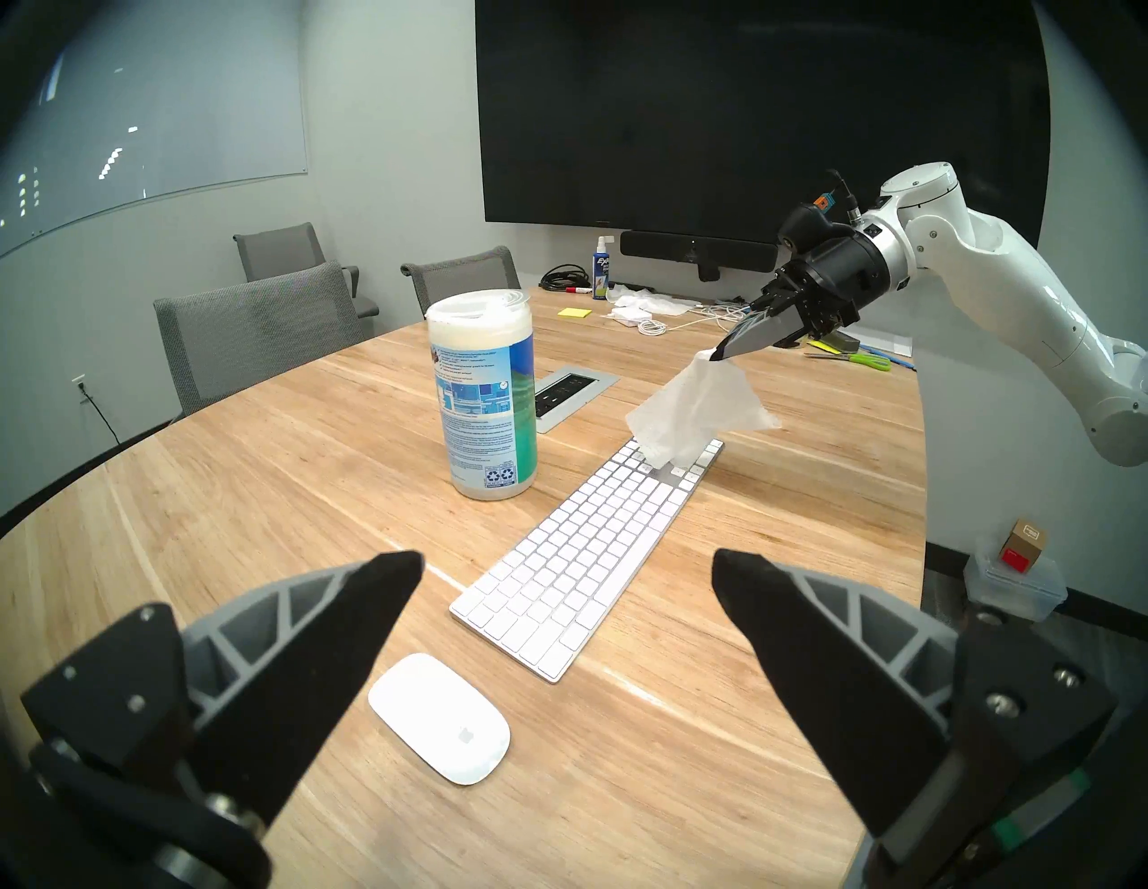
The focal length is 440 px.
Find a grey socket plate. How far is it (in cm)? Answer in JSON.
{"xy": [603, 381], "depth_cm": 80.7}
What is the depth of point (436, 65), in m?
1.490
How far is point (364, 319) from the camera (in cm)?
231.0
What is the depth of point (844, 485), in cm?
53.2
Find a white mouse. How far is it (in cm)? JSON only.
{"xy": [428, 705], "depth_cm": 28.5}
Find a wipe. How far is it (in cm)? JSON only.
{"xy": [707, 399], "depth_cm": 46.0}
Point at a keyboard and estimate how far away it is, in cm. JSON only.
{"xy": [552, 591], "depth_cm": 38.6}
